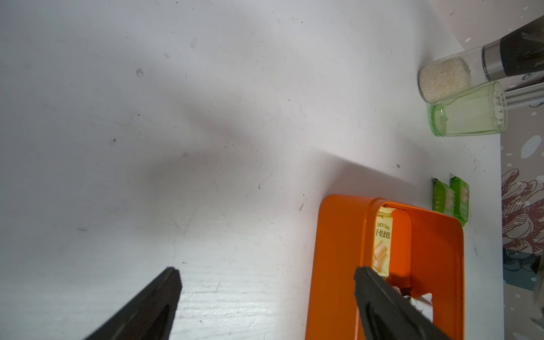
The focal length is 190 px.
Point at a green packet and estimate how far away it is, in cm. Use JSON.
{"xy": [459, 187], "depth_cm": 35.2}
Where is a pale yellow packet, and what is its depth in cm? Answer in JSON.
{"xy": [384, 218], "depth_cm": 22.8}
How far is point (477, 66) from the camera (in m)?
0.27
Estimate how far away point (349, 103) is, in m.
0.24
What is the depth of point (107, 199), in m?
0.12
